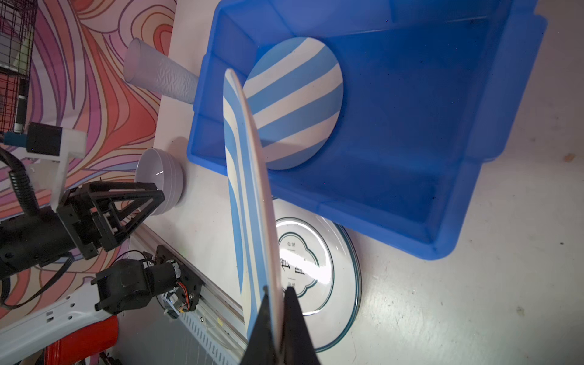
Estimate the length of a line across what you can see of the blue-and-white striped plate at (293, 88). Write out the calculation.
Physical size ≈ 19.1 cm
Opposite edges: (280, 42), (314, 153)
Apparent size = √((314 − 280)² + (153 − 42)²) = 116 px
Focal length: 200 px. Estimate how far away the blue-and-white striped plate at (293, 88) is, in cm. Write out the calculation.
Depth = focal length × physical size / apparent size = 200 × 19.1 / 116 = 32.9 cm
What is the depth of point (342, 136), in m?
0.29
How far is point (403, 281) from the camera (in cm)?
24.1
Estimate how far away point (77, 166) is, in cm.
55.7
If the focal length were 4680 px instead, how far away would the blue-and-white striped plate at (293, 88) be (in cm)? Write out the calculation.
Depth = focal length × physical size / apparent size = 4680 × 19.1 / 116 = 770.6 cm
